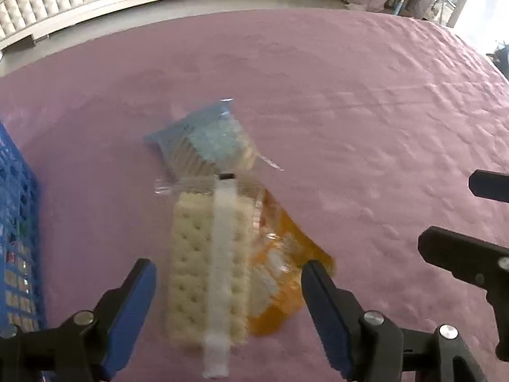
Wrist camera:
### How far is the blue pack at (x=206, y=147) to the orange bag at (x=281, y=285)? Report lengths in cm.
9.6

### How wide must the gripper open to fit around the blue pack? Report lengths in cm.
5.9

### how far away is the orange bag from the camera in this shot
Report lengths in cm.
14.8

